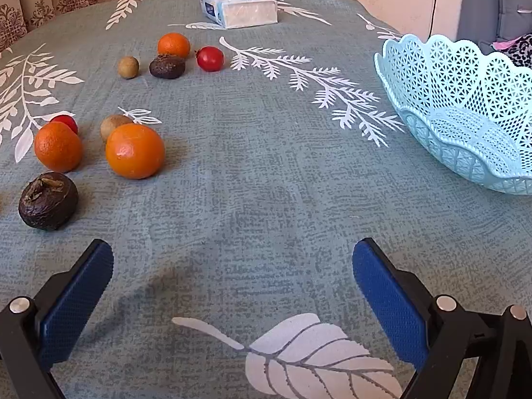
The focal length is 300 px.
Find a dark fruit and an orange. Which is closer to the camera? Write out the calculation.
Dark fruit: at (50, 199), depth ≈ 15.0 cm
Orange: at (133, 146), depth ≈ 18.1 cm
Depths: 15.0 < 18.1
Closer to the camera: dark fruit
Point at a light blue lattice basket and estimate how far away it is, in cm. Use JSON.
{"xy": [483, 116], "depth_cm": 21.8}
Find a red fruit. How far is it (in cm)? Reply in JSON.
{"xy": [210, 59], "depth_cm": 30.4}
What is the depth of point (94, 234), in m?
0.155
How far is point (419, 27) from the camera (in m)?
1.159
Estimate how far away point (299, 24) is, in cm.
43.3
